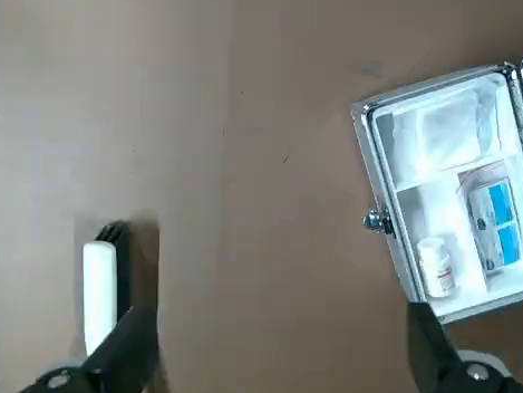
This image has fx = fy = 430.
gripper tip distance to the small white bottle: 34.5 centimetres
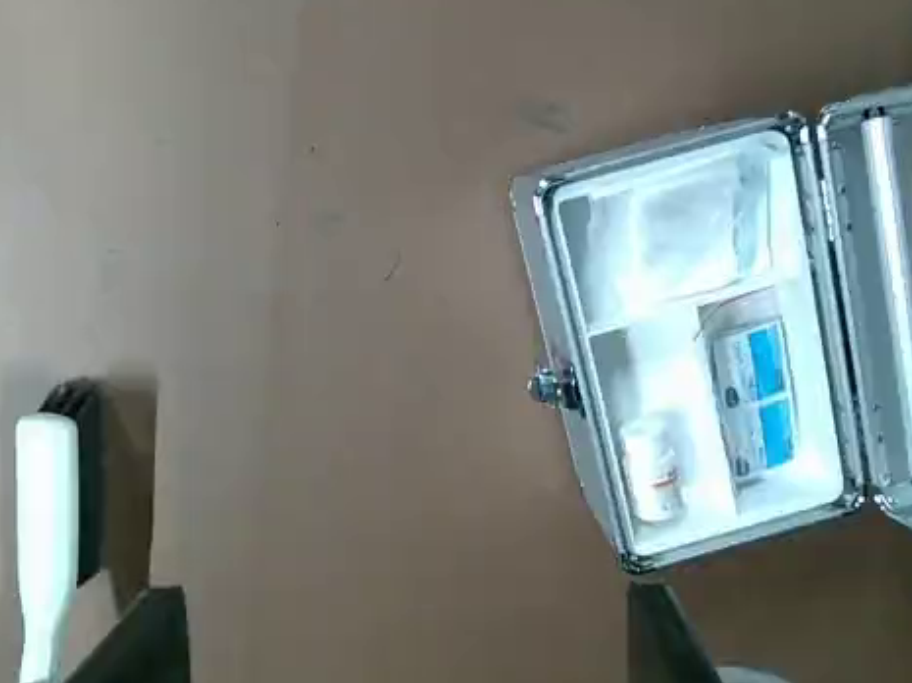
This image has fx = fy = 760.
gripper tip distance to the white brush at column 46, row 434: 42.3 centimetres
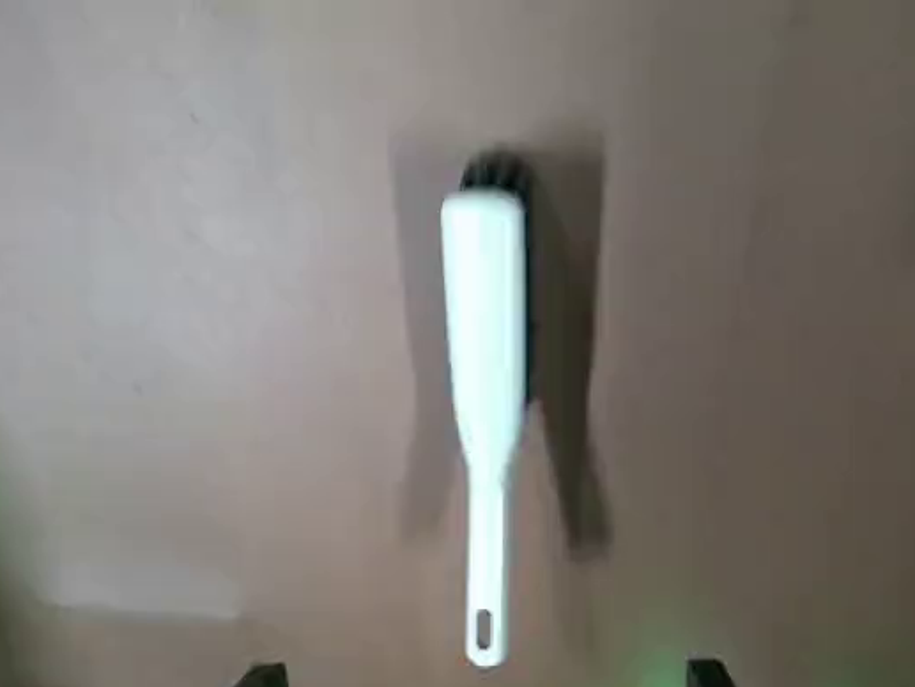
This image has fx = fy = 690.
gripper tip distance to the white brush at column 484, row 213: 22.0 centimetres
